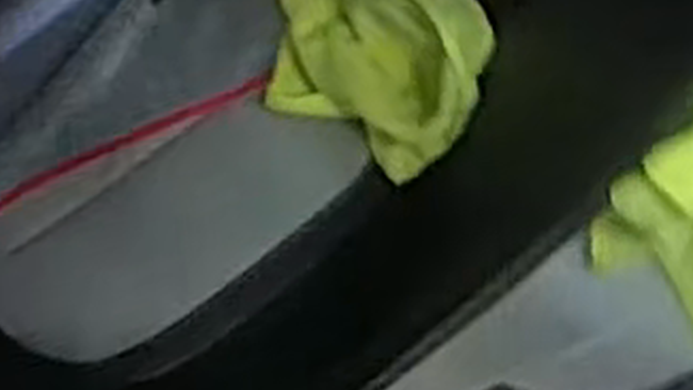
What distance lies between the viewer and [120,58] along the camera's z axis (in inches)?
48.23

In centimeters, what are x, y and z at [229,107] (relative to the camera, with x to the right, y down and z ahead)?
(-9.8, -7.4, 123.3)

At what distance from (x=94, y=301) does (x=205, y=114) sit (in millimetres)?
182

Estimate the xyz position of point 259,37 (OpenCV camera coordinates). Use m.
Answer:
(-0.074, -0.133, 1.236)

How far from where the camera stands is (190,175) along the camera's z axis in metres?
1.241

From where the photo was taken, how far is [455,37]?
41.54 inches

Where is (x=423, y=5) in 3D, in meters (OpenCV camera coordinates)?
(0.056, -0.138, 1.053)

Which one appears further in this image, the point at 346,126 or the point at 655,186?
the point at 346,126

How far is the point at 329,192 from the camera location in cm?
121.8

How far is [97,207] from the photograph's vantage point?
1.245 m

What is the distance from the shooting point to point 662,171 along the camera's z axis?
88.1 cm

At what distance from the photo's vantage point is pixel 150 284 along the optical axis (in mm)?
1249

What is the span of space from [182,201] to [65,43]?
163mm

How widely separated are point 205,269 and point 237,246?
3.4 cm

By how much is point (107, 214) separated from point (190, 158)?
8.3 cm

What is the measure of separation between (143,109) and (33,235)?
13.9 centimetres

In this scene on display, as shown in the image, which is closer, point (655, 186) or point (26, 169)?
point (655, 186)

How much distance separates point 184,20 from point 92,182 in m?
0.156

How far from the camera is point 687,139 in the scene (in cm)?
87.1

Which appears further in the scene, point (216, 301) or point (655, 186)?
point (216, 301)

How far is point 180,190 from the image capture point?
1.243 metres
